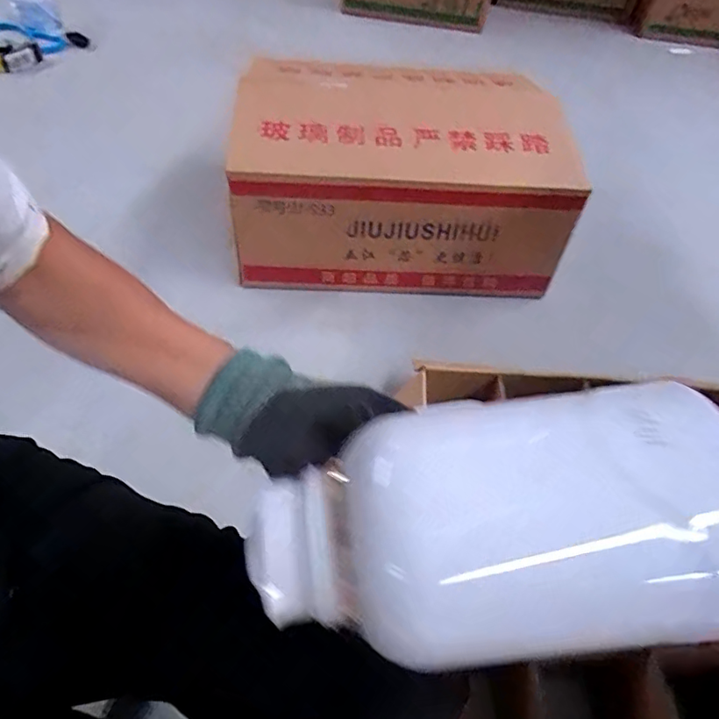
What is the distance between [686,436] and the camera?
0.752 feet

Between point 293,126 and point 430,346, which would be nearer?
point 293,126

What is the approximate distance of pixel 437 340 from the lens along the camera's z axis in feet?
3.833

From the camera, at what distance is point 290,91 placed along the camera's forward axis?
3.966 feet

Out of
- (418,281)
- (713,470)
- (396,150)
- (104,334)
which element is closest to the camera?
(713,470)

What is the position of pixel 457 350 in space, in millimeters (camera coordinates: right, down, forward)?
(219, -21, 1169)

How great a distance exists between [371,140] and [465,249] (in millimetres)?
282

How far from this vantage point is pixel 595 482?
0.768 ft

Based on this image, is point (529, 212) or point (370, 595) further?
point (529, 212)

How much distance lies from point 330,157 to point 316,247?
0.178 meters

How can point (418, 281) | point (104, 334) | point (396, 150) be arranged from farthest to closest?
point (418, 281)
point (396, 150)
point (104, 334)

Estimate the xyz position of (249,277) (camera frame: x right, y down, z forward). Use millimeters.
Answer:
(-240, -179, 1138)

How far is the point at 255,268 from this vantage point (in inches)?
44.32

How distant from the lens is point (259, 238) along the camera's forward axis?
1057 mm

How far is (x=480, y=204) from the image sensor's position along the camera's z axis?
3.298ft

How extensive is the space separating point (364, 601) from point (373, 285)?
0.937 meters

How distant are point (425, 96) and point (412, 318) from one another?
0.592 meters

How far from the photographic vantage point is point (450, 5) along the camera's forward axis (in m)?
2.438

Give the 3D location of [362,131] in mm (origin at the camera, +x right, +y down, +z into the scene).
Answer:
(6, -434, 993)

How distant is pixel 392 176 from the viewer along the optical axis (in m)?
0.997

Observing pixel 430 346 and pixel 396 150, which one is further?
pixel 430 346

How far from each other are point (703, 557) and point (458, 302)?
962 mm

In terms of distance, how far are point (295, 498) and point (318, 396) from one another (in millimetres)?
79
